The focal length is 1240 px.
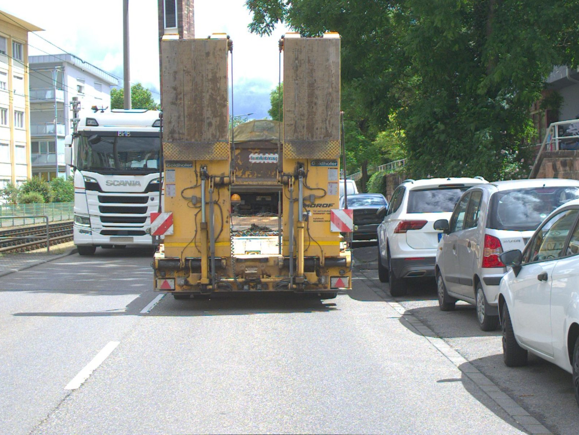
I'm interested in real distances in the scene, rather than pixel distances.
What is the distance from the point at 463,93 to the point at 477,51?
1.03m

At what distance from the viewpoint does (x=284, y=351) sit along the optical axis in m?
12.1

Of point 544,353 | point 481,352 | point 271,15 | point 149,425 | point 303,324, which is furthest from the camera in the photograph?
point 271,15

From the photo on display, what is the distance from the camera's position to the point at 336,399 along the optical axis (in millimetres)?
9300

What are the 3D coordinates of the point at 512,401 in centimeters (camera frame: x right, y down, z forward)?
(165, 134, 915)

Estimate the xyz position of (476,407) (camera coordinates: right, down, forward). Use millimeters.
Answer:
(1347, 1360, 8980)

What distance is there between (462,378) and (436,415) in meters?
1.76

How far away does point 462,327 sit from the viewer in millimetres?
13806

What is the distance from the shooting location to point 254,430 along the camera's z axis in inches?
323

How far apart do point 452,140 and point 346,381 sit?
1618 cm

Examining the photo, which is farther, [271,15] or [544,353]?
[271,15]

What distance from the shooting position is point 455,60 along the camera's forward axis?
2648 cm

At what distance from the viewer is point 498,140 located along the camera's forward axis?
24973mm

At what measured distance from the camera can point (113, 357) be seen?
37.9 ft

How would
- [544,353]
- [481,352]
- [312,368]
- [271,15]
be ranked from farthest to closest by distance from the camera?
[271,15], [481,352], [312,368], [544,353]

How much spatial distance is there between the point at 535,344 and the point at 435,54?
642 inches

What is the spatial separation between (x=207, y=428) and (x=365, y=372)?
2.78 m

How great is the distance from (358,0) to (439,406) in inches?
731

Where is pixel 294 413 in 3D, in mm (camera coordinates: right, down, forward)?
(30, 1365, 8695)

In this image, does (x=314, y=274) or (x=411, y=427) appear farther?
(x=314, y=274)

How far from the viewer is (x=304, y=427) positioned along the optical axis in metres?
8.20

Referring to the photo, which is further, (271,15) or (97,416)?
(271,15)

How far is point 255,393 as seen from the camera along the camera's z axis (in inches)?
372
